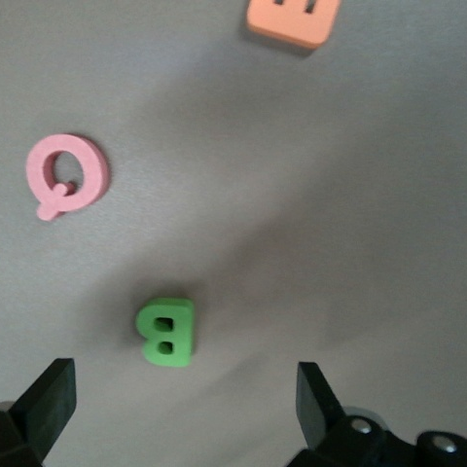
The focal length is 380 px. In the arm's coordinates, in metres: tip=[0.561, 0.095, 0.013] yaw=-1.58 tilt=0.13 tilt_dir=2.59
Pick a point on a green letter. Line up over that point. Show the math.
Green letter: at (164, 321)
Going straight down, the gripper lands at: (189, 366)
Gap right in the picture ≈ -0.011 m
Gap up in the picture ≈ 0.020 m
Picture right, in the arm's axes = (cos(yaw), sin(yaw)) = (cos(-1.58), sin(-1.58)) = (-0.009, -1.000)
Picture up, in the arm's axes = (-sin(yaw), cos(yaw)) = (1.000, -0.009)
Move = gap right × picture right + gap up × picture up = -0.011 × (-0.009, -1.000) + 0.020 × (1.000, -0.009) = (0.020, 0.011) m
Target = tip + move = (0.561, 0.095) + (0.020, 0.011) = (0.581, 0.106) m
Length of the move = √(0.020² + 0.011²) = 0.023 m
Lined up before the move (within 0.02 m)? 0.023 ≥ 0.02, so no
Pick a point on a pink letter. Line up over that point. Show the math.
Pink letter: at (56, 197)
Going straight down, the gripper lands at: (189, 366)
Gap right in the picture ≈ -0.054 m
Gap up in the picture ≈ 0.081 m
Picture right, in the arm's axes = (cos(yaw), sin(yaw)) = (cos(-1.58), sin(-1.58)) = (-0.009, -1.000)
Picture up, in the arm's axes = (-sin(yaw), cos(yaw)) = (1.000, -0.009)
Move = gap right × picture right + gap up × picture up = -0.054 × (-0.009, -1.000) + 0.081 × (1.000, -0.009) = (0.081, 0.053) m
Target = tip + move = (0.561, 0.095) + (0.081, 0.053) = (0.642, 0.148) m
Length of the move = √(0.081² + 0.053²) = 0.097 m
Lined up before the move (within 0.02 m)? 0.097 ≥ 0.02, so no
